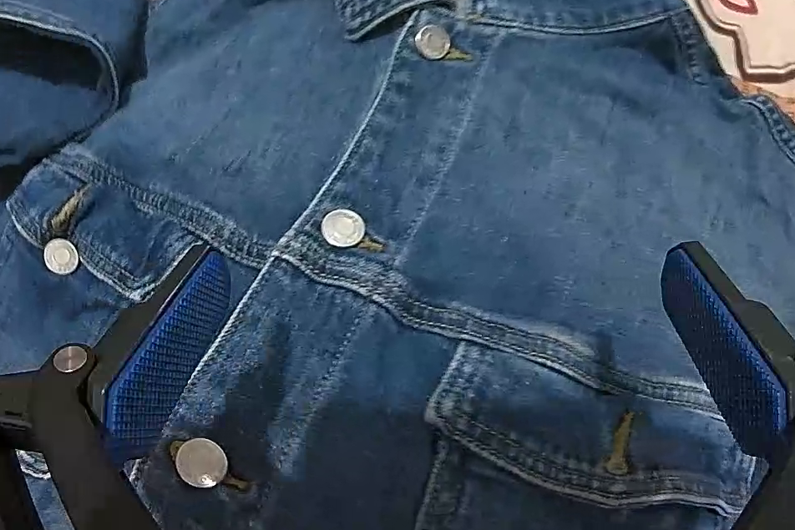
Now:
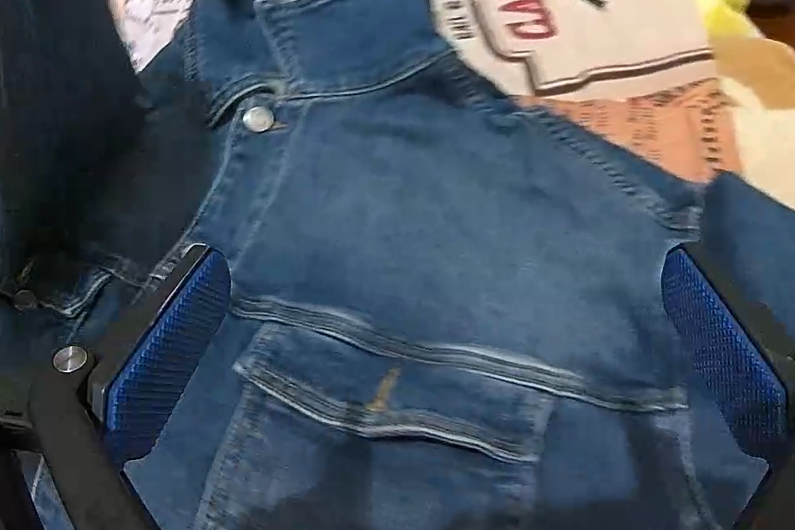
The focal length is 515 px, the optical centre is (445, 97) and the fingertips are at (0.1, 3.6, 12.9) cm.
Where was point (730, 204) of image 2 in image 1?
out of view
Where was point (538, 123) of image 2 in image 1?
[766, 116]
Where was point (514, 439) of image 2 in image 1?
[734, 489]
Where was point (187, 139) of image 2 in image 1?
[317, 50]
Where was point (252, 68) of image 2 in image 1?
out of view
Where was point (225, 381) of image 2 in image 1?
[406, 435]
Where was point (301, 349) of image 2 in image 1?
[512, 386]
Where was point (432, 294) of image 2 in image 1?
[656, 311]
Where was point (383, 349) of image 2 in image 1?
[610, 385]
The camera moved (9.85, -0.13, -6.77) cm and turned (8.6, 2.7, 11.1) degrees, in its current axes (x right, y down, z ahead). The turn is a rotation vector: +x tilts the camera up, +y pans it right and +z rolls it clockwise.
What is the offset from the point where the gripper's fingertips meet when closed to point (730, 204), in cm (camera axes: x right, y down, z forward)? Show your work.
Same point in image 1: out of view, so can't triangulate
Depth by eye ≈ 22.2 cm
Right of the camera ≈ 14.1 cm
Down from the camera ≈ 5.3 cm
Offset = (right, down, depth) - fingertips = (14.1, 5.3, 22.2) - (0.1, 3.6, 12.9) = (14.0, 1.7, 9.3) cm
Between the fingers? no
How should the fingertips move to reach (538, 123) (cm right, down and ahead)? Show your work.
Same point in image 1: (766, 116)
Lens distortion: too large to triangulate
Depth by eye ≈ 29.8 cm
Right of the camera = (x - centre x) × depth / focal length = (538 - 445) × 29.8 / 515 = 5.4 cm
Down from the camera = (y - centre y) × depth / focal length = (123 - 97) × 29.8 / 515 = 1.5 cm
Offset = (right, down, depth) - fingertips = (5.4, 1.5, 29.8) - (0.1, 3.6, 12.9) = (5.3, -2.1, 16.9) cm
Between the fingers? no
